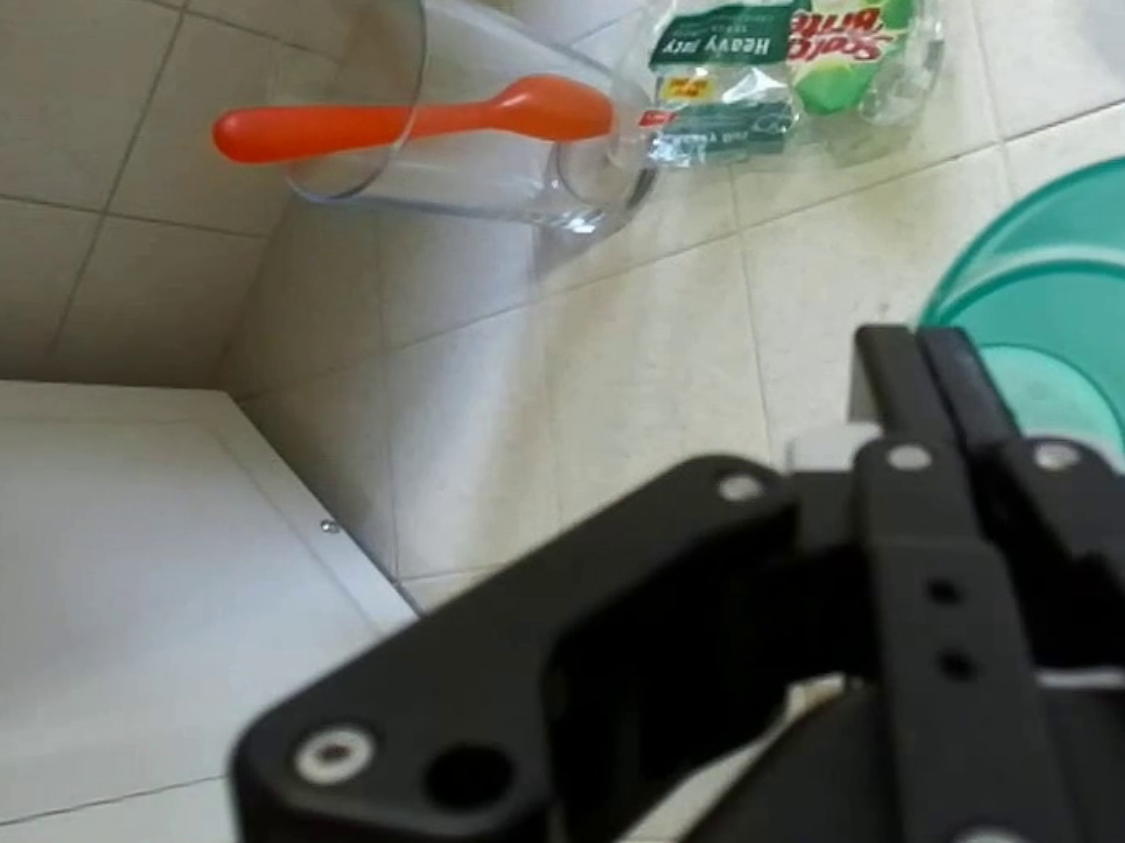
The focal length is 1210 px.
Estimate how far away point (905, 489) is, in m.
0.121
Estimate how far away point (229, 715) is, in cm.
42.0
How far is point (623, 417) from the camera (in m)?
0.490
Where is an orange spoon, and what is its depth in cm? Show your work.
Position in the image: (549, 109)
Edge pixels: (213, 132), (610, 103)
Size in pixels = sqrt((610 - 213)**2 + (132 - 103)**2) = 398 px
Actual size ~ 14.2 cm
Depth = focal length * actual size / size in pixels = 1210 * 14.2 / 398 = 43.2 cm
